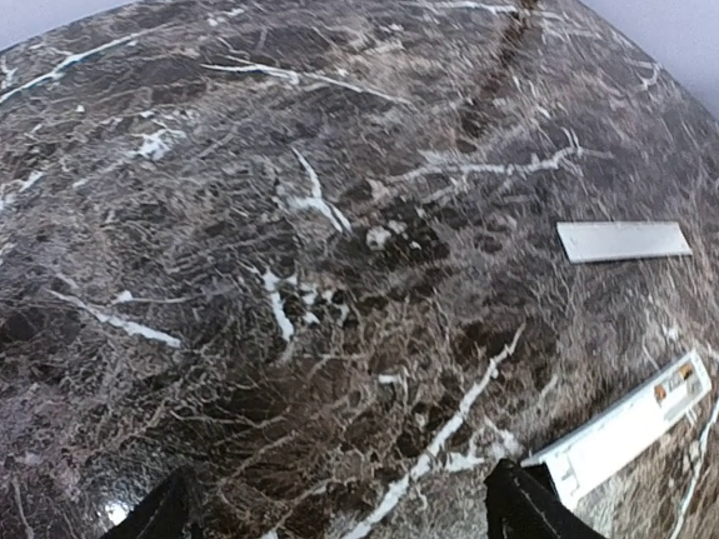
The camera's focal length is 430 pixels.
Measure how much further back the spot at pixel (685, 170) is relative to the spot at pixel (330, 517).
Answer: That's about 19 cm.
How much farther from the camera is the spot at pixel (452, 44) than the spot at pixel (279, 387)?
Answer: Close to 18 cm.
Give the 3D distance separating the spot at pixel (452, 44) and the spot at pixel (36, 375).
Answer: I'd say 43 cm.
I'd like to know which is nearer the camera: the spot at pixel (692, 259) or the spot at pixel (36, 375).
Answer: Pretty sure it's the spot at pixel (36, 375).
